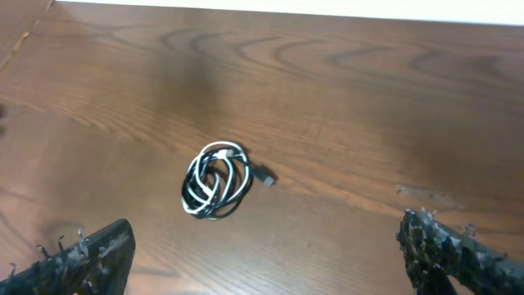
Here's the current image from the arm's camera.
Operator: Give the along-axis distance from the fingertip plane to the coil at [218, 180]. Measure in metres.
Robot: Still 0.291m.
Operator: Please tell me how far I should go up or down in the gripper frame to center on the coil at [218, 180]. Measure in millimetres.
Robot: Go 155mm down.
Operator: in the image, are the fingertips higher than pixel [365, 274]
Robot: Yes.
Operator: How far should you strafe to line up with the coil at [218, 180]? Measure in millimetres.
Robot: Looks like 68mm to the left.
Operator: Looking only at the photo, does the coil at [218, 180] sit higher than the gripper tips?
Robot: Yes.
